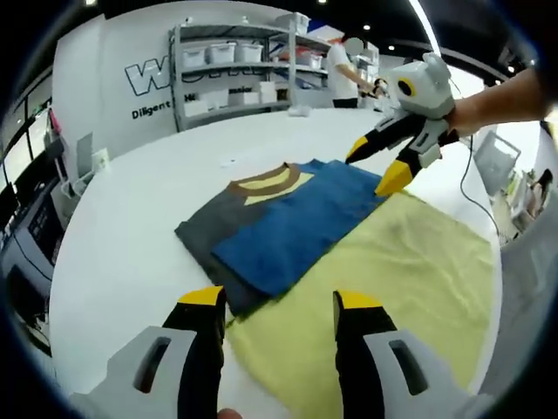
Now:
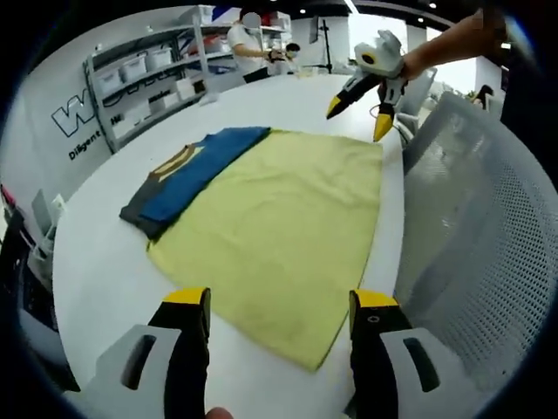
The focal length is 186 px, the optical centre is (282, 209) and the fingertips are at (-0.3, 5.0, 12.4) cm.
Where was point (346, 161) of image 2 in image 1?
[470, 261]
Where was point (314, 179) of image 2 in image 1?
[450, 281]
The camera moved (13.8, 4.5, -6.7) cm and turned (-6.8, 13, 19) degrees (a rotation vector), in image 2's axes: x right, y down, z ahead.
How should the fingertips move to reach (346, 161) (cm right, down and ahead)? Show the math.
Match in image 1: (470, 261)
Lens distortion: too large to triangulate
Depth by eye ≈ 28.4 cm
Right of the camera ≈ 10.5 cm
Down from the camera ≈ -7.7 cm
Offset = (right, down, depth) − fingertips = (10.5, -7.7, 28.4) − (-0.3, 5.0, 12.4) = (10.8, -12.7, 16.0) cm
Is that point where the fingertips would close? no
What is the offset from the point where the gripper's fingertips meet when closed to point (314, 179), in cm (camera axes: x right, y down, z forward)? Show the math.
Match in image 1: (450, 281)
Lens distortion: too large to triangulate
Depth by eye ≈ 26.0 cm
Right of the camera = (x − centre x) × depth ÷ focal length = (314 − 282) × 26.0 ÷ 186 = 4.5 cm
Down from the camera = (y − centre y) × depth ÷ focal length = (179 − 209) × 26.0 ÷ 186 = -4.2 cm
Offset = (right, down, depth) − fingertips = (4.5, -4.2, 26.0) − (-0.3, 5.0, 12.4) = (4.8, -9.2, 13.6) cm
Is that point where the fingertips would close? no
